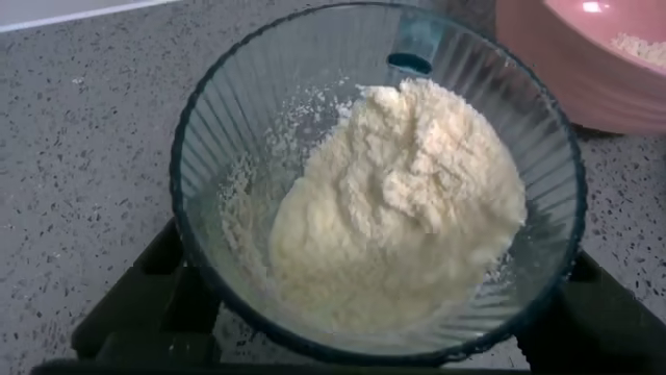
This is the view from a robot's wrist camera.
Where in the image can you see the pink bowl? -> (x=583, y=77)
